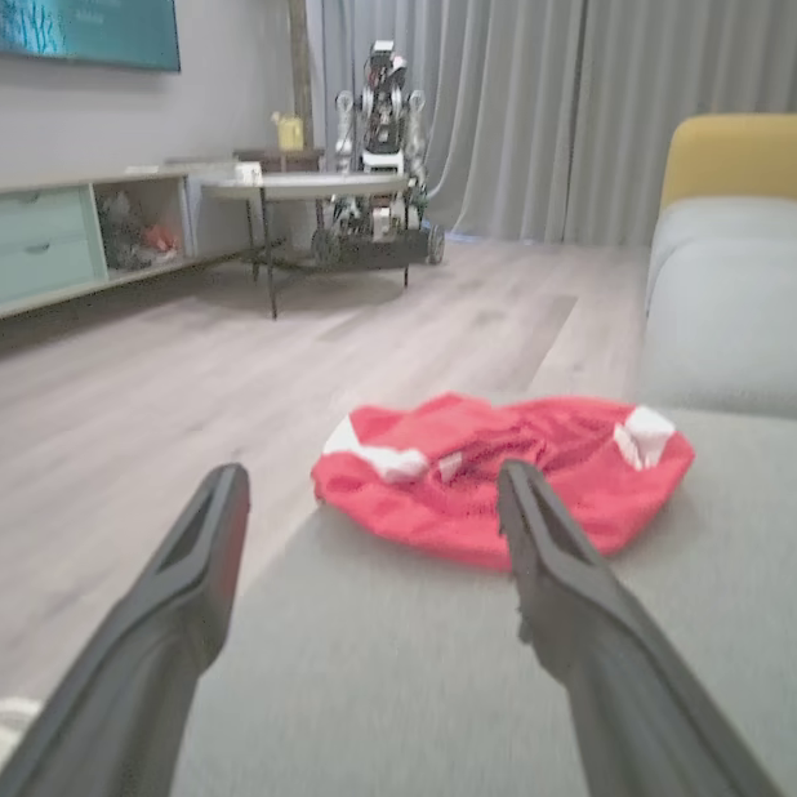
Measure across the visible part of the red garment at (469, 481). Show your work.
Real size ≈ 22.8 cm
Opposite edges: (312, 477), (674, 488)
Size in the image = √((674 − 312)² + (488 − 477)²) = 362 px
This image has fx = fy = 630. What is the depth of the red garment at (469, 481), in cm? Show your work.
Depth = focal length × real size / size in the image = 630 × 22.8 / 362 = 39.7 cm
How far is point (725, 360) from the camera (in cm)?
77.2
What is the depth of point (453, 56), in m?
3.743
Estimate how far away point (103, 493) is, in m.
1.230
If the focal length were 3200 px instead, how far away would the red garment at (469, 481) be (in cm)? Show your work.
Depth = focal length × real size / size in the image = 3200 × 22.8 / 362 = 201.5 cm
